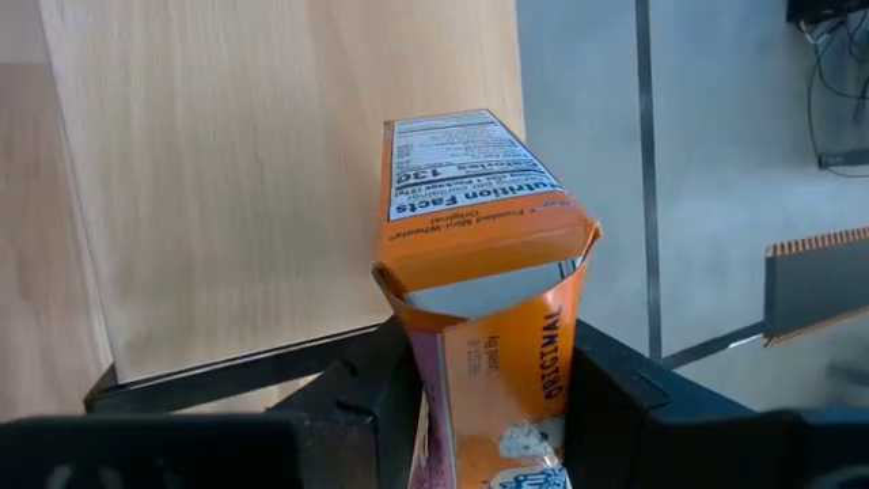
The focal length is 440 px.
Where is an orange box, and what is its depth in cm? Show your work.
Location: (490, 235)
Edges: (384, 293), (578, 307)
Size in pixels = √((578 - 384)² + (307 - 293)²) = 195 px
Actual size ≈ 3.2 cm
Distance = focal length × actual size / size in pixels = 440 × 3.2 / 195 = 7.2 cm
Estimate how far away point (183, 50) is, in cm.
16.5
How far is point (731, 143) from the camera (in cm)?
194.3
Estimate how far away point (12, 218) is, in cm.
25.7
